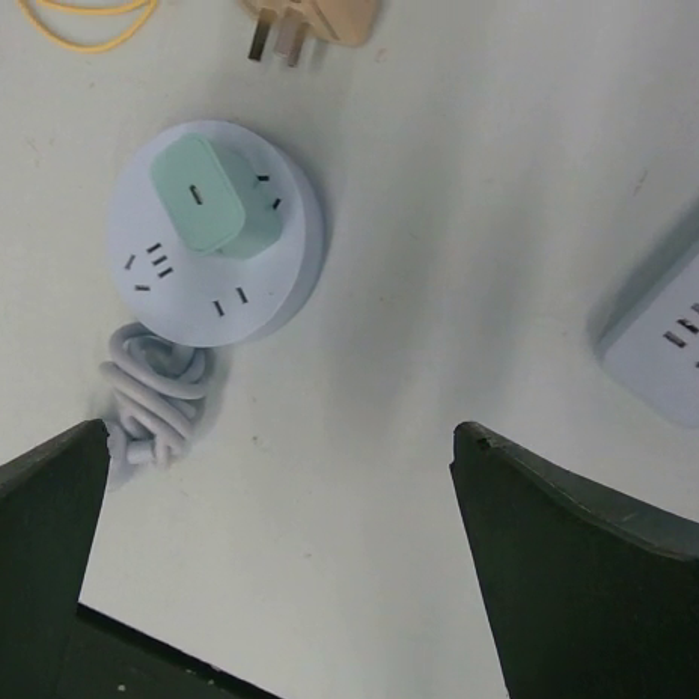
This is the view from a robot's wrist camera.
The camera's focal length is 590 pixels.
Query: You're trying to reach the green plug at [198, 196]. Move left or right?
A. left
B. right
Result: A.
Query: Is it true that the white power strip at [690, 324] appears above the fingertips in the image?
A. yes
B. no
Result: A.
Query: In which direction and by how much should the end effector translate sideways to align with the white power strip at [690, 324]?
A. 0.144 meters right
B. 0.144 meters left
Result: A.
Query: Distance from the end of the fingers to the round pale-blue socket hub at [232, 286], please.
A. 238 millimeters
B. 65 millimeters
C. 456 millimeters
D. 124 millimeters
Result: D.
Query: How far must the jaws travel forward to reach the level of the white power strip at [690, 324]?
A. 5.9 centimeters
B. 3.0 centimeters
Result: A.
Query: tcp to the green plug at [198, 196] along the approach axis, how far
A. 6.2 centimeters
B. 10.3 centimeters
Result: B.
